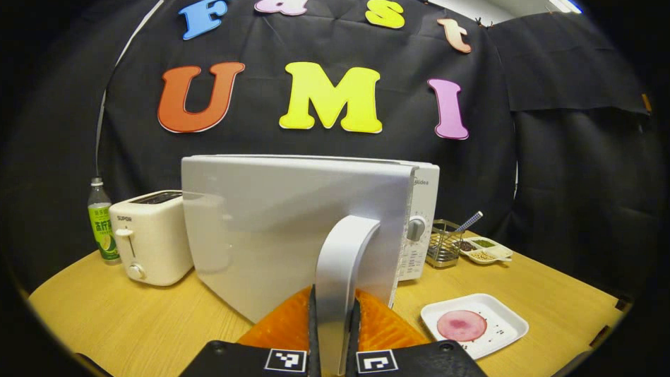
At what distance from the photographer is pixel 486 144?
82.1cm

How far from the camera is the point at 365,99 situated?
72.1cm

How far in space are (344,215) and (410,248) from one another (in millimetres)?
272

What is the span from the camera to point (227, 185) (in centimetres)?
18.8

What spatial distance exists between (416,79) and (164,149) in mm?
950

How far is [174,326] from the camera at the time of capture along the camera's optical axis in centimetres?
18.0

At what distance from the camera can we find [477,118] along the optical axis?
2.646 ft

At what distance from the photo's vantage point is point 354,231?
117 millimetres

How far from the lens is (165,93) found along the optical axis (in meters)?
0.55

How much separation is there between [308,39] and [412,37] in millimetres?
461

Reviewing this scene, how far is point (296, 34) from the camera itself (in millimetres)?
652

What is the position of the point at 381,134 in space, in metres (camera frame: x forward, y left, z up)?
(0.734, -0.157, 0.209)

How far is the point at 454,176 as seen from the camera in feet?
2.62

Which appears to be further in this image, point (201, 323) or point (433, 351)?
point (201, 323)

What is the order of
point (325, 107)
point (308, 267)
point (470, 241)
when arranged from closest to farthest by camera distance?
point (308, 267) < point (470, 241) < point (325, 107)

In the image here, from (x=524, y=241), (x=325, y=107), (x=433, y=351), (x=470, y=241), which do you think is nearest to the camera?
(x=433, y=351)

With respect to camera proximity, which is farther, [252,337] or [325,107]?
[325,107]

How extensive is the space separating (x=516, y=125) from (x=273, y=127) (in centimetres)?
110.4

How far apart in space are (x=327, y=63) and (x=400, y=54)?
313 millimetres

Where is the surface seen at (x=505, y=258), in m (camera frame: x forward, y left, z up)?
(0.426, -0.431, -0.196)

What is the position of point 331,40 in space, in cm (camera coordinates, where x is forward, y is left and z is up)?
(68.3, 1.7, 63.7)

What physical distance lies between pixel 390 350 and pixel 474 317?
297 mm
